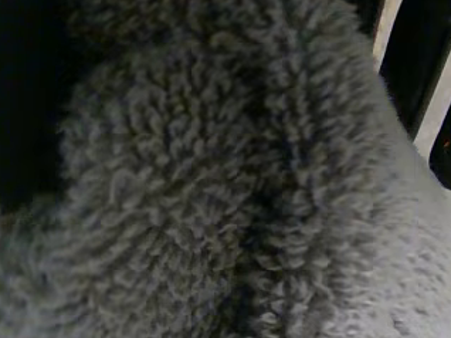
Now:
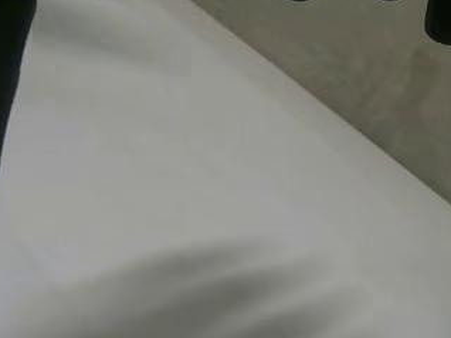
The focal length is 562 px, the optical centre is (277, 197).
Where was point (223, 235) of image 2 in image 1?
out of view
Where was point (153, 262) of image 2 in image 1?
out of view
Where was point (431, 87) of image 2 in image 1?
out of view
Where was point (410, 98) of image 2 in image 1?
out of view
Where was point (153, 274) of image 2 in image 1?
out of view
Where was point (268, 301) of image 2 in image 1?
out of view
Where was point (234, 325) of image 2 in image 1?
out of view
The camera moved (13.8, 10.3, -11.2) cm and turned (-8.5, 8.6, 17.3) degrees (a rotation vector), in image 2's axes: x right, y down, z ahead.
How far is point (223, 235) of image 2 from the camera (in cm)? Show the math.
Same point in image 1: out of view, so can't triangulate
Depth ≈ 27.7 cm
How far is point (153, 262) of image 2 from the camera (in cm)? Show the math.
Same point in image 1: out of view, so can't triangulate
Depth ≈ 22.6 cm
